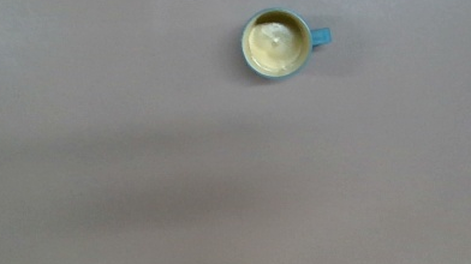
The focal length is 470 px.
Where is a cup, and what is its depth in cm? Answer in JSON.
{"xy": [278, 40], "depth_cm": 61.1}
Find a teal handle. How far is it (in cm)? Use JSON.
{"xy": [321, 36], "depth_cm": 59.9}
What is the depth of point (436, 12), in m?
0.614
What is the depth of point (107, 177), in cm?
66.6
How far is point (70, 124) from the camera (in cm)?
65.3
